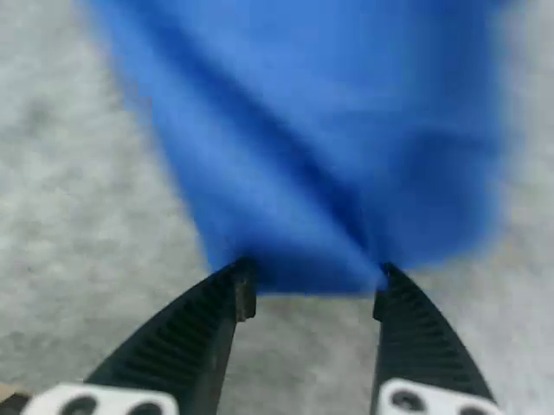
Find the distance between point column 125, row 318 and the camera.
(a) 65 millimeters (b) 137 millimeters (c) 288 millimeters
(b) 137 millimeters
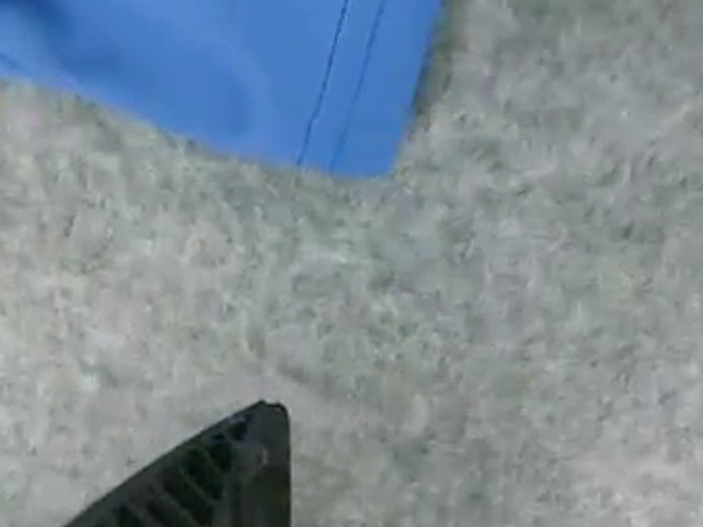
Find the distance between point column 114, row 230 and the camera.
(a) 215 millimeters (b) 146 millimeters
(a) 215 millimeters
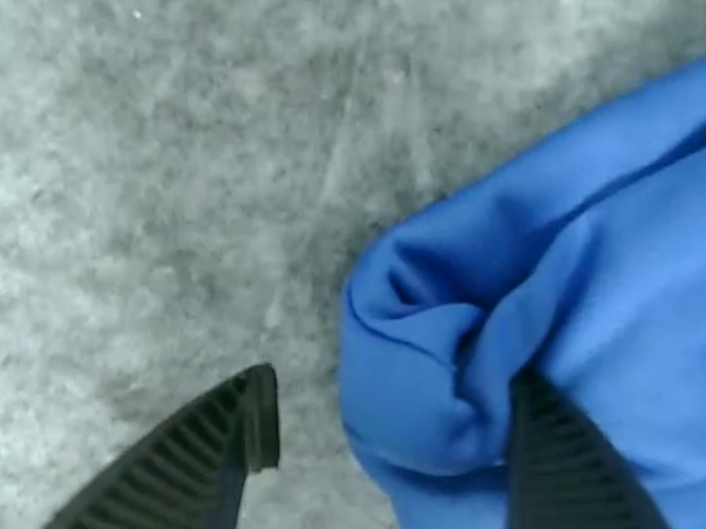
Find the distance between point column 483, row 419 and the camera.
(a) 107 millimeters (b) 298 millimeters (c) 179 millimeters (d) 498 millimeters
(a) 107 millimeters
